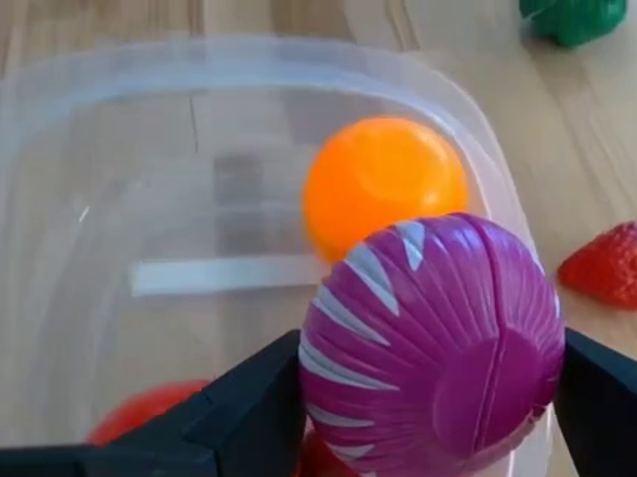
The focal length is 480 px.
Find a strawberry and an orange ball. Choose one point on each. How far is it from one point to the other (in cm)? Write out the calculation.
Strawberry: pixel (631, 273), depth: about 16.6 cm
Orange ball: pixel (387, 169), depth: about 14.6 cm
Gap in the image plane: about 9.0 cm
Depth gap = 16.6 - 14.6 = 2.0 cm
Total distance = sqrt(gap in the image plane^2 + depth gap^2) = sqrt(9.0^2 + 2.0^2) = 9.2 cm
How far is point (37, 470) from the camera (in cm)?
3.6
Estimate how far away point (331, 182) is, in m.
0.15
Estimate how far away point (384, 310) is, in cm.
8.2
